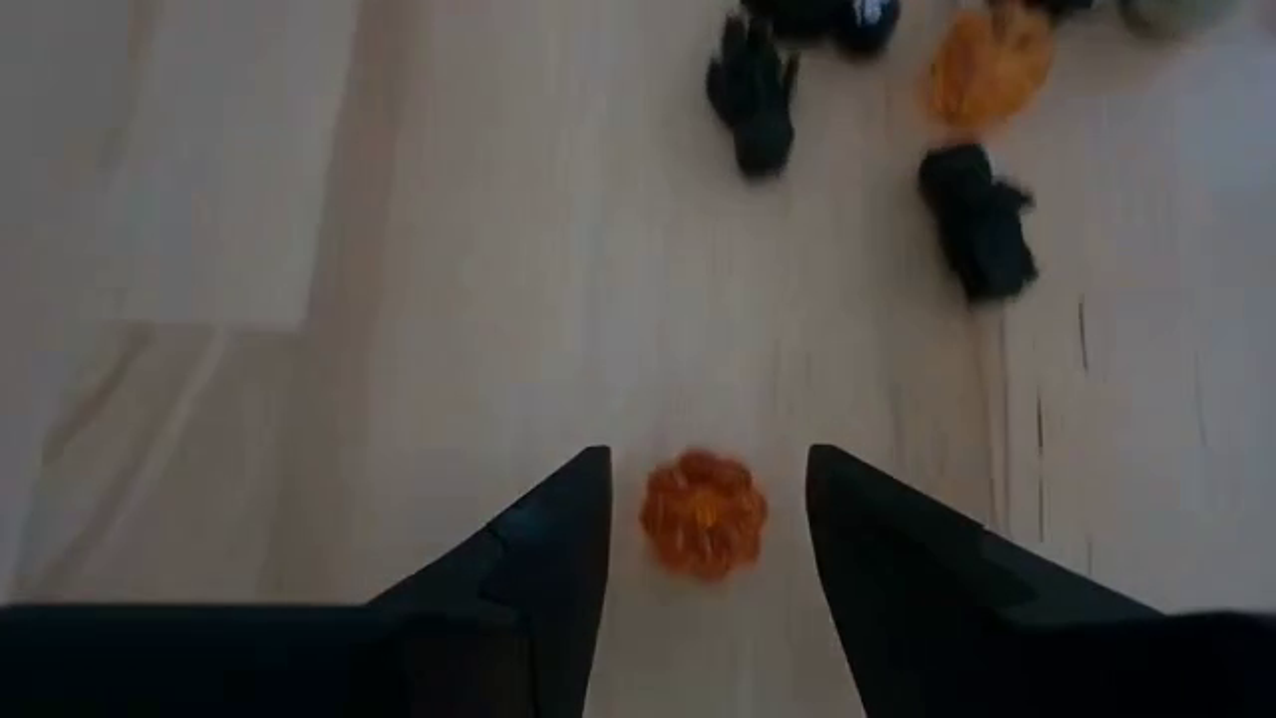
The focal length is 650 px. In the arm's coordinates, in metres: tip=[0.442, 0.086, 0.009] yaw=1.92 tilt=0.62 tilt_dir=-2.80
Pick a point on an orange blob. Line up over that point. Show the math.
Orange blob: at (706, 505)
Where the gripper would land: (699, 479)
Offset right in the image ≈ 0.001 m
Offset up in the image ≈ -0.004 m
Image right, in the arm's axes = (cos(yaw), sin(yaw)) = (cos(1.92), sin(1.92)) = (-0.342, 0.940)
Image up, in the arm's axes = (-sin(yaw), cos(yaw)) = (-0.940, -0.342)
Move = offset right × image right + offset up × image up = 0.001 × (-0.342, 0.940) + (-0.004) × (-0.940, -0.342) = (0.003, 0.002) m
Goal = tip + move = (0.442, 0.086) + (0.003, 0.002) = (0.445, 0.088) m
Length of the move = √(0.003² + 0.002²) = 0.004 m
Already lined up (within 0.02 m)? 0.004 < 0.02, so yes
